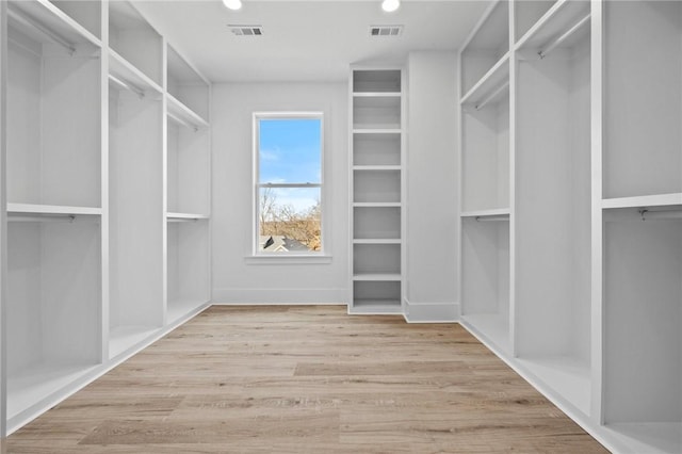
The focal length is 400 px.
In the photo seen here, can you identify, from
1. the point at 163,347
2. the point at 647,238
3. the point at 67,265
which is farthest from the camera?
the point at 163,347

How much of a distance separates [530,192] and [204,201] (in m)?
3.25

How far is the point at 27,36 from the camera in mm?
2248

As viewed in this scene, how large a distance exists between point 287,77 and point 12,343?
3275 mm

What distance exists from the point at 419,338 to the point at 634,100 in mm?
2079

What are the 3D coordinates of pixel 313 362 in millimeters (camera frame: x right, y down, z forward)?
(-169, 846, 2506)

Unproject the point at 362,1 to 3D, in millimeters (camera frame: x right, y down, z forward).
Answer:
(154, -1589, 2838)

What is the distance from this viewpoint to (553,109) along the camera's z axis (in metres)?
2.46

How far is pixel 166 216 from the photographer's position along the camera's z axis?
3266mm

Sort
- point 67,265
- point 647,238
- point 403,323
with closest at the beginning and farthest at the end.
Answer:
point 647,238, point 67,265, point 403,323

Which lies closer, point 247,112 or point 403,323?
point 403,323

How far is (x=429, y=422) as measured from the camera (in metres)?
1.73

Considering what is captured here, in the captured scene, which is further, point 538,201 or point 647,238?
point 538,201

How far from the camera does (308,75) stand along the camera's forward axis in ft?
13.8

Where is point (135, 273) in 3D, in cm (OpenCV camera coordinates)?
(-162, 37, 319)

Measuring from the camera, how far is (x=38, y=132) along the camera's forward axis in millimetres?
2355

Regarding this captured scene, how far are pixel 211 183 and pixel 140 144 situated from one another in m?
1.24

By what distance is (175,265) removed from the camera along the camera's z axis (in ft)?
14.1

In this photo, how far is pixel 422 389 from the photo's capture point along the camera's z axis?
6.81 feet

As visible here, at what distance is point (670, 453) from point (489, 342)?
143 centimetres

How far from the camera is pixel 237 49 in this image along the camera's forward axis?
141 inches

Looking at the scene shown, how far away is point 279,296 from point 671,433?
137 inches

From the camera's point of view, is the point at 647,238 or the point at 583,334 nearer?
the point at 647,238
